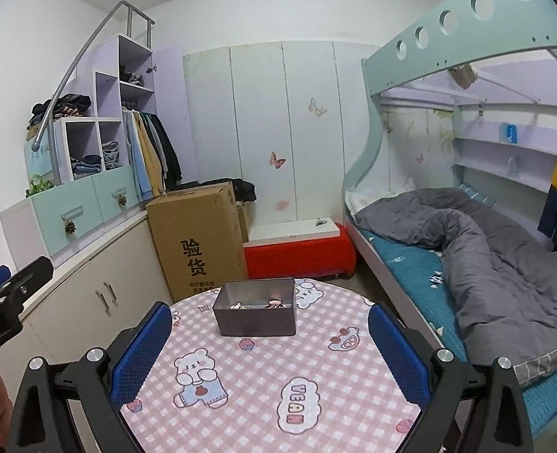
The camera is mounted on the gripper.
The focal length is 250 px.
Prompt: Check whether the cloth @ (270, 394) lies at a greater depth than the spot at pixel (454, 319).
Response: no

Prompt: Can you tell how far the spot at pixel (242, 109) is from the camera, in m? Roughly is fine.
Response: 1.67 m

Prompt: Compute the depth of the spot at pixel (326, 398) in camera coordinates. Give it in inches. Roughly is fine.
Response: 11 in

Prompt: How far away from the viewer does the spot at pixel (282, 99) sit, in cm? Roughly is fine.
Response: 165 cm

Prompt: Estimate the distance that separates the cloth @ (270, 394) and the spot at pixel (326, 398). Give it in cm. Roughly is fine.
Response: 8 cm

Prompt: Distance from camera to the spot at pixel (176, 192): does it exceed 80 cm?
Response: yes

